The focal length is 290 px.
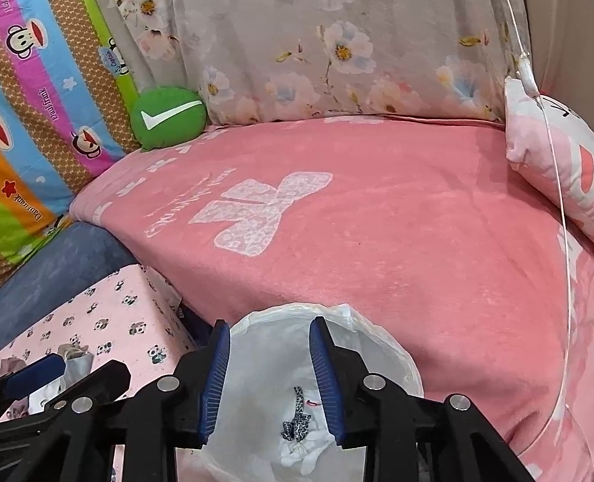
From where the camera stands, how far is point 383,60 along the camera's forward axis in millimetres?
681

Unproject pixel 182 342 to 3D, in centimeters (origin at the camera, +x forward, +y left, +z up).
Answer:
(47.4, 20.5, -18.3)

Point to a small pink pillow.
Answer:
(572,178)

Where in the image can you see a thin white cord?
(565, 243)

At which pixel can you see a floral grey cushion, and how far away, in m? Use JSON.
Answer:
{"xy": [313, 32], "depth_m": 0.708}

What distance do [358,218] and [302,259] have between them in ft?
0.405

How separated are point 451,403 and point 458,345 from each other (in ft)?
0.818

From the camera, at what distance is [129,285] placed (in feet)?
1.714

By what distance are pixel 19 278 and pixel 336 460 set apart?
1.153 m

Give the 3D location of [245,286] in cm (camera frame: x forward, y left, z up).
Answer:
(42.7, 7.7, -6.8)

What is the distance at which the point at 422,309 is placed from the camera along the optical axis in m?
0.314

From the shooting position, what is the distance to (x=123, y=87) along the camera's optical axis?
1.009 meters

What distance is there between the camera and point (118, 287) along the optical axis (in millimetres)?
522

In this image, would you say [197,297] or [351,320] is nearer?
[351,320]

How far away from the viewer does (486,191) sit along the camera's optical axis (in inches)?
17.36

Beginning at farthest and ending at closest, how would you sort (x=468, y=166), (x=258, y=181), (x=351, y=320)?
(x=258, y=181) → (x=468, y=166) → (x=351, y=320)

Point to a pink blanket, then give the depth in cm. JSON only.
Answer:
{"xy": [385, 242], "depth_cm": 41.2}

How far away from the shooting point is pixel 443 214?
1.397ft

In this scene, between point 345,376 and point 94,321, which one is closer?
point 345,376

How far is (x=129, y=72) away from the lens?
1008 millimetres

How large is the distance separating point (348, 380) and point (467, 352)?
0.258 metres

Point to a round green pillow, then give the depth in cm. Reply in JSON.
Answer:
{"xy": [167, 118], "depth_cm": 109.6}
